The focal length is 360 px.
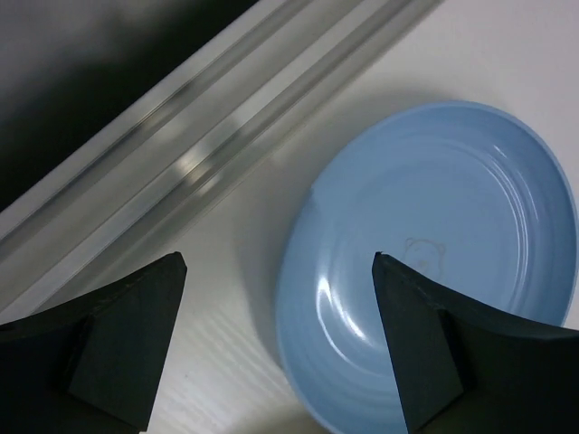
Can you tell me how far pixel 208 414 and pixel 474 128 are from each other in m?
0.216

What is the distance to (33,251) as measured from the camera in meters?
0.158

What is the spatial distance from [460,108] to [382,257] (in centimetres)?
10.5

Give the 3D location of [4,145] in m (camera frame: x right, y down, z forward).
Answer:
(-0.153, -0.038, 0.187)

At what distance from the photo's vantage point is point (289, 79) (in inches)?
6.99

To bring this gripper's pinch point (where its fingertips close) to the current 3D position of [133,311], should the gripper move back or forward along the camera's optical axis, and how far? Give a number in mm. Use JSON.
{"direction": "back", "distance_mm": 46}

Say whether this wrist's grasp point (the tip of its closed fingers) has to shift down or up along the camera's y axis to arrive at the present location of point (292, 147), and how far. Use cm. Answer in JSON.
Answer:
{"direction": "up", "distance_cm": 5.4}

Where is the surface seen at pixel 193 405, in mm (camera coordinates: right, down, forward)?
(-53, 100, 186)

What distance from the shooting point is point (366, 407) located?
20.9cm

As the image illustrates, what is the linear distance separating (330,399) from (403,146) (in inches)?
5.81

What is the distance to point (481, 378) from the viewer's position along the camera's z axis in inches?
2.55

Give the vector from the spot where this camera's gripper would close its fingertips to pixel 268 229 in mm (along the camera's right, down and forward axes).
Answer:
(-6, -12, 35)

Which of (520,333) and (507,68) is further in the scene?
(507,68)

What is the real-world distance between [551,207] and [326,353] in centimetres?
17.2

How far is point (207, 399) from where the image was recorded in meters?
0.188

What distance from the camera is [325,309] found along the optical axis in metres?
0.198

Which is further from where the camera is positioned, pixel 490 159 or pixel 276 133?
pixel 490 159

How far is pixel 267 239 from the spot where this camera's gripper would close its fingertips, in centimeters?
3.7

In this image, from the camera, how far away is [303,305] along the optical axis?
0.192 metres

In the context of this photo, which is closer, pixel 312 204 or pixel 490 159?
pixel 312 204

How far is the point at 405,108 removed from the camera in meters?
0.197

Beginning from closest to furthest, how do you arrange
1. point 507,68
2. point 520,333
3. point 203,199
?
point 520,333, point 203,199, point 507,68

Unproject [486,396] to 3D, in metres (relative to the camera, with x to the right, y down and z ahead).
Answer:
(0.036, 0.033, 0.064)

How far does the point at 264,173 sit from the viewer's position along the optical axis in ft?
0.592

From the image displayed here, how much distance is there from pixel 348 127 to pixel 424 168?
52mm

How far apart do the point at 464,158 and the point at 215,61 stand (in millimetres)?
150

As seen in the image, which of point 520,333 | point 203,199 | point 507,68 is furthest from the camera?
point 507,68
